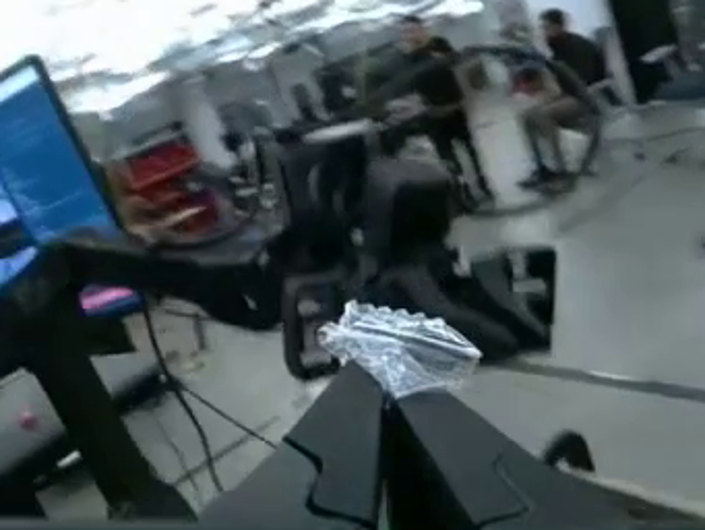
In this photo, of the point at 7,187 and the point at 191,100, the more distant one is the point at 191,100.
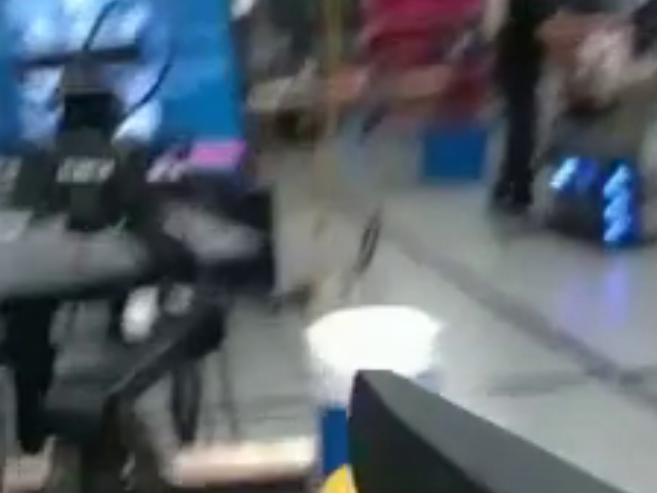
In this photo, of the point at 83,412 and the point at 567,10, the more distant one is the point at 567,10.
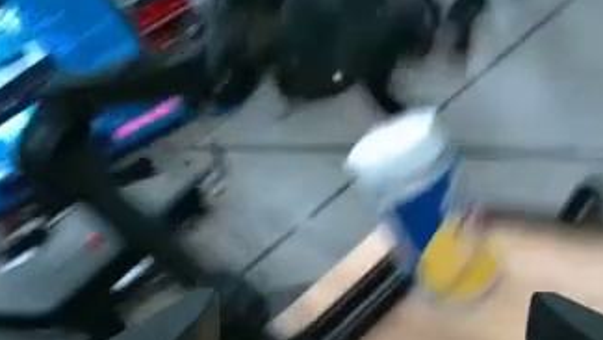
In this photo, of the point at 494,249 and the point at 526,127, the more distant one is the point at 526,127.
